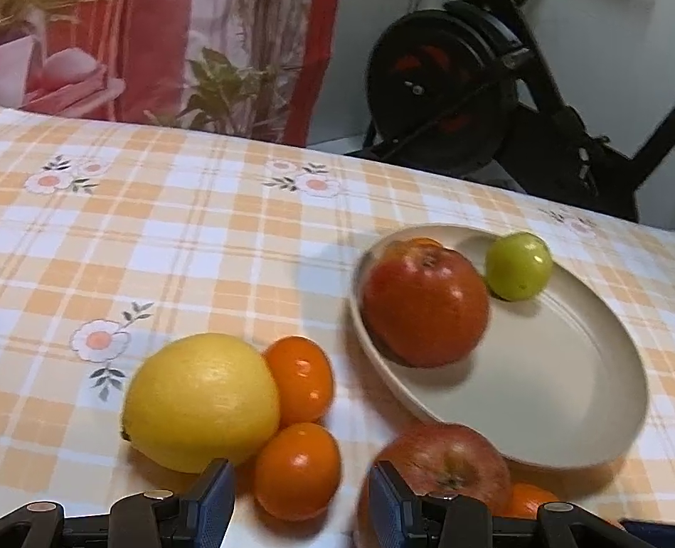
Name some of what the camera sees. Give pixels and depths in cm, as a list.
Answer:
- printed backdrop [25,8]: 46.3 cm
- mandarin [297,470]: 19.1 cm
- apple [442,470]: 17.4 cm
- exercise bike [523,79]: 122.5 cm

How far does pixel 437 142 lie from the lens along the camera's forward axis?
1.450 m

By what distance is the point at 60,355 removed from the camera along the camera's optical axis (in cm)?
24.0

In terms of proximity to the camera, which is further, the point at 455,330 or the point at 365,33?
the point at 365,33

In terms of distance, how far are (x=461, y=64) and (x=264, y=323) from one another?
121.2cm

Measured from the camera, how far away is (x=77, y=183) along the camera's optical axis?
14.41 inches

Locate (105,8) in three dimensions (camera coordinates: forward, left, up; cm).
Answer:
(56.3, 27.9, 34.5)

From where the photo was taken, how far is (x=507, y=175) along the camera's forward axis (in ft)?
4.929

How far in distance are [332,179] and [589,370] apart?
0.256 metres

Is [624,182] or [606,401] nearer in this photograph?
[606,401]

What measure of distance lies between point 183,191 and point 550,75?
111.5 centimetres

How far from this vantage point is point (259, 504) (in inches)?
8.08

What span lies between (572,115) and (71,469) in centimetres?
109.9

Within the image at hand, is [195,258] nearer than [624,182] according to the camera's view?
Yes

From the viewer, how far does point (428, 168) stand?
4.928ft

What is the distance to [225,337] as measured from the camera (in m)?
0.210

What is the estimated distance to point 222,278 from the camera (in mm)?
313

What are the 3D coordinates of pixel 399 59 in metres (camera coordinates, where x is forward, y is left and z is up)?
(1.423, -0.181, 0.614)
